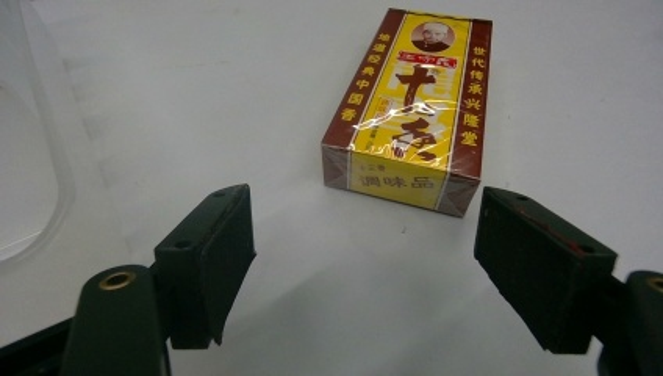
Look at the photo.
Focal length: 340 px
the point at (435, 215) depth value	20.4 cm.
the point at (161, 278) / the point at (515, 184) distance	21.7 cm.
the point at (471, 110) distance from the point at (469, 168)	4.5 cm.
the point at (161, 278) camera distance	6.7 cm.
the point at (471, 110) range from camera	20.3 cm.
